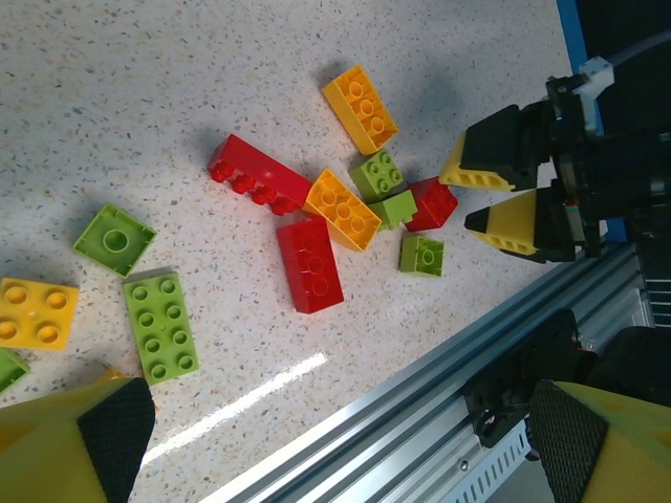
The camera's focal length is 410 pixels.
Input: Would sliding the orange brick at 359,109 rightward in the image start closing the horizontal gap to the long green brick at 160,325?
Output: No.
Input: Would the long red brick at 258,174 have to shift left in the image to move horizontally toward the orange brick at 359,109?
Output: No.
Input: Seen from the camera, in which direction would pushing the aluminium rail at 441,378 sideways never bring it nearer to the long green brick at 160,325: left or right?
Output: Right.
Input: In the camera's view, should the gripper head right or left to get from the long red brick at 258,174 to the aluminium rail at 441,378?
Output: Right.
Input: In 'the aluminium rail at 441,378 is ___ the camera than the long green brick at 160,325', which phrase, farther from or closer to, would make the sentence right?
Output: Farther from.
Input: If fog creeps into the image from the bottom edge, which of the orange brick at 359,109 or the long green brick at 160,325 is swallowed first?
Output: The long green brick.
